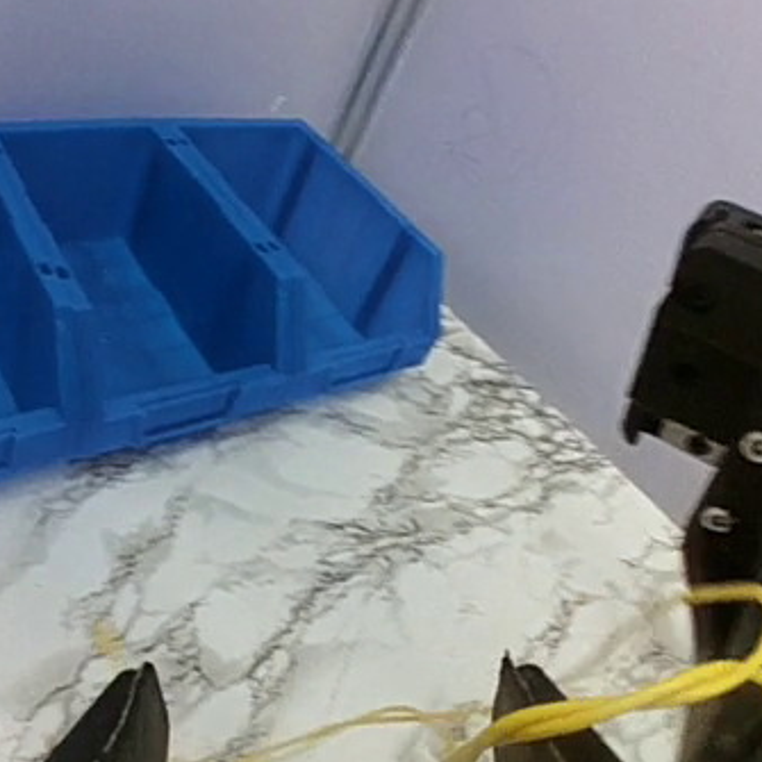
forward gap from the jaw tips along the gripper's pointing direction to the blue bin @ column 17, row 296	0.336m
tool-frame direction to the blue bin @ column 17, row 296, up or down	down
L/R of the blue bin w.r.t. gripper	left
